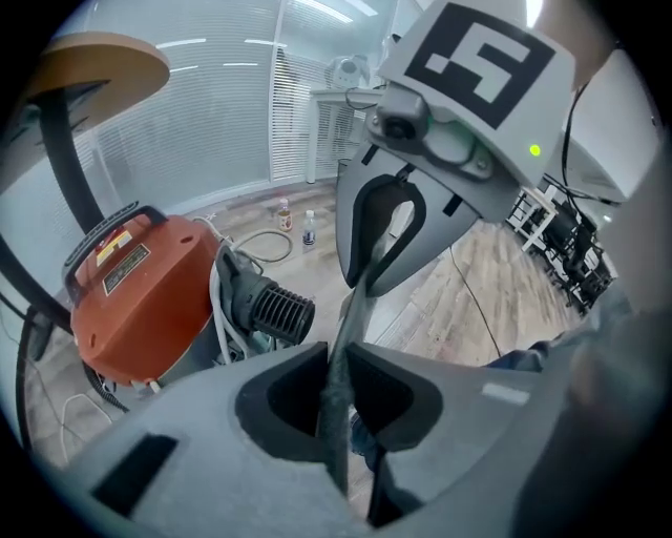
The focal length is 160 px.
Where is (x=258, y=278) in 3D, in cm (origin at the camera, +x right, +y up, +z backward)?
(-7.9, -1.4, -15.3)

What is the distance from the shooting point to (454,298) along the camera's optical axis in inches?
27.37

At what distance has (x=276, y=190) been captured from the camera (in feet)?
3.770

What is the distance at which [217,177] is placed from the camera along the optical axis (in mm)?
850

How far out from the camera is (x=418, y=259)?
0.101 m

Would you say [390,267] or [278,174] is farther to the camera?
[278,174]

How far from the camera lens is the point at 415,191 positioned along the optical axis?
93 mm

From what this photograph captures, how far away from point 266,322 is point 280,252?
634 mm

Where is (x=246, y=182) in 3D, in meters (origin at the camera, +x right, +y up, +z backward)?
(-0.676, 0.630, -1.024)

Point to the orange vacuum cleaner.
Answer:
[138, 294]

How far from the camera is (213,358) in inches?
5.10

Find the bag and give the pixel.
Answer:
[352, 314]

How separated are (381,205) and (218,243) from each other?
216 millimetres

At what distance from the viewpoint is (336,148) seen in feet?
4.261

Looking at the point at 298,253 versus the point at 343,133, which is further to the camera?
the point at 343,133

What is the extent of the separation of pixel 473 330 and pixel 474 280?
0.399 metres

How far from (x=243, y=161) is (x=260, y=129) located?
0.824 feet

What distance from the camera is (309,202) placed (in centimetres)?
108.7

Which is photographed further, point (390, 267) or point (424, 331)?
point (424, 331)
